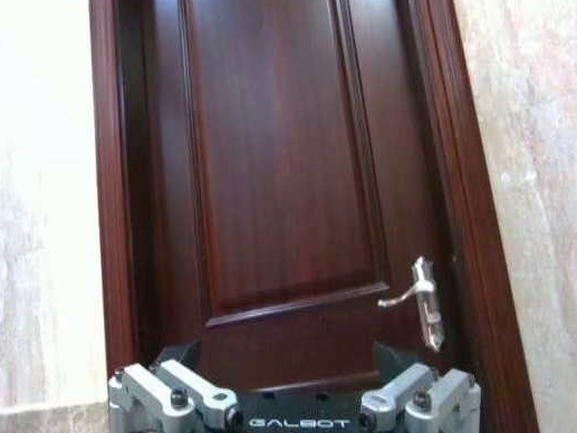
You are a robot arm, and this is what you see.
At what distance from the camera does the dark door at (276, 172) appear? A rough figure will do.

0.92 m

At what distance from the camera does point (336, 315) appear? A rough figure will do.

0.84 m

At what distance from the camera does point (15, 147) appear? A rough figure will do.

0.99 m

